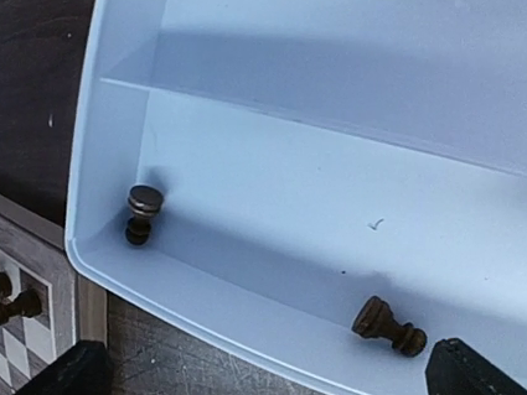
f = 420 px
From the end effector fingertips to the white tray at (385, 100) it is 9.8cm.
